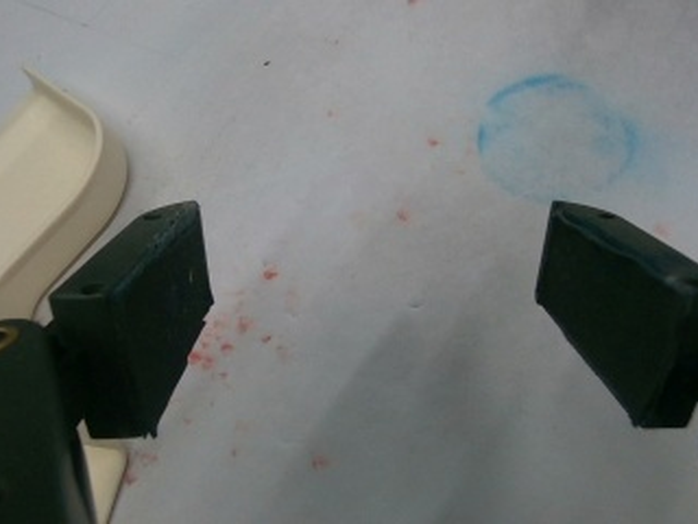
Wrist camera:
<question>Is the dustpan @ [7, 219] or the point at [352, 284] the nearer one?</question>
<answer>point at [352, 284]</answer>
<question>is the camera less than 27 centimetres away from the point at [467, 463]
Return a boolean.</question>
<answer>True</answer>
<question>Next: the point at [616, 195] or the point at [33, 380], which is closer to the camera?</question>
<answer>point at [33, 380]</answer>
<question>What's the range from the camera to the point at [358, 457]? Use cm. Round it. Digits only.</question>
<answer>12</answer>
<question>Find the distance between the dustpan @ [7, 219] and the point at [616, 195]. Use cm. Round it. Digits only.</question>
<answer>22</answer>
<question>Compute the depth of the point at [668, 184] in camera coordinates. Use cm. Round it. Digits only.</question>
<answer>13</answer>
